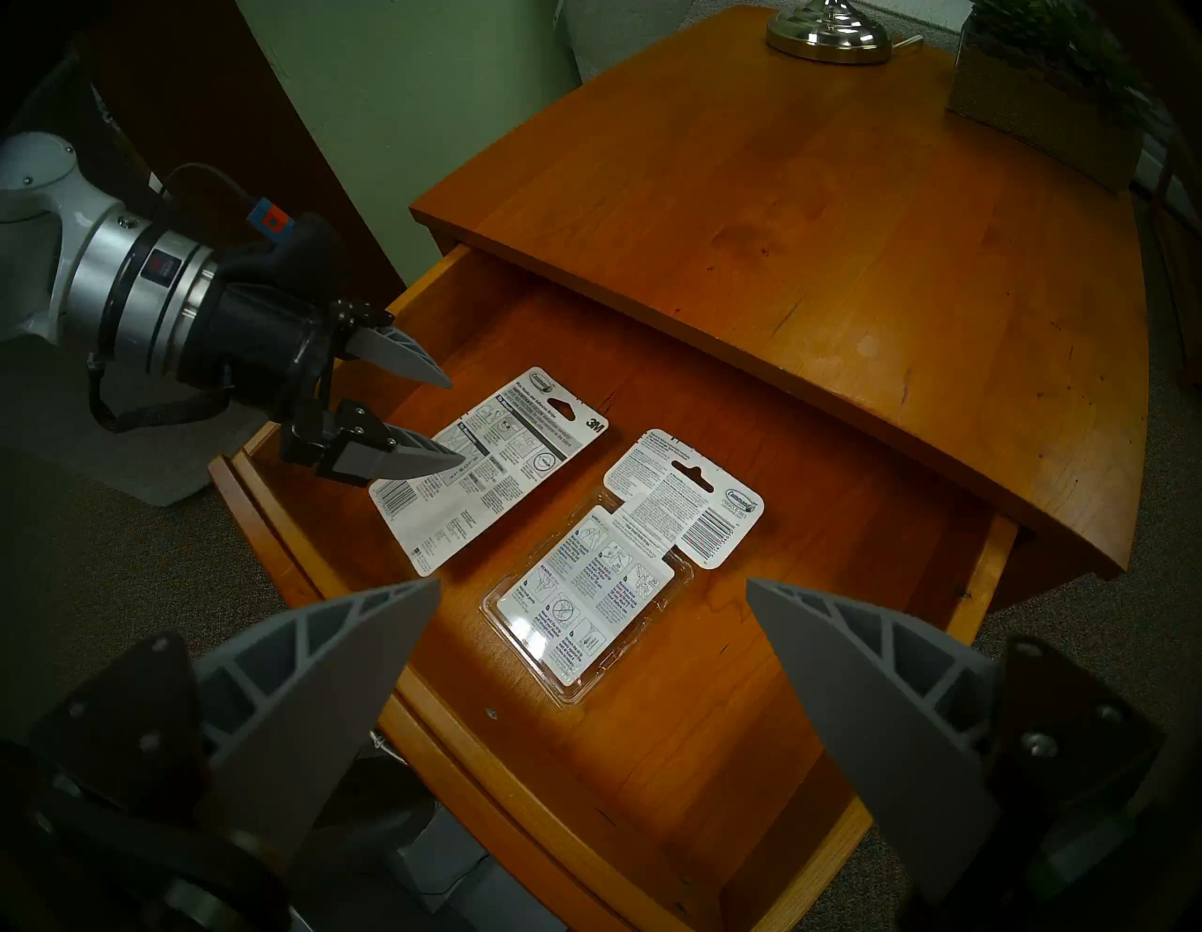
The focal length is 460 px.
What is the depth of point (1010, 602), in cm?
25.2
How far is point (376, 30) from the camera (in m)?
0.53
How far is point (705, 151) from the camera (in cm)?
34.7
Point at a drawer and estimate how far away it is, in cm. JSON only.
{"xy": [682, 801], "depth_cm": 24.1}
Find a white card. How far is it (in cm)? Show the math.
Location: (511, 438)
Endpoints: (393, 534), (571, 394)
Span in pixels = sqrt((571 - 393)^2 + (534 - 394)^2) = 226 px
True span ≈ 17.0 cm
Distance from the camera = focal length * true span / span in pixels = 460 * 17.0 / 226 = 34.6 cm
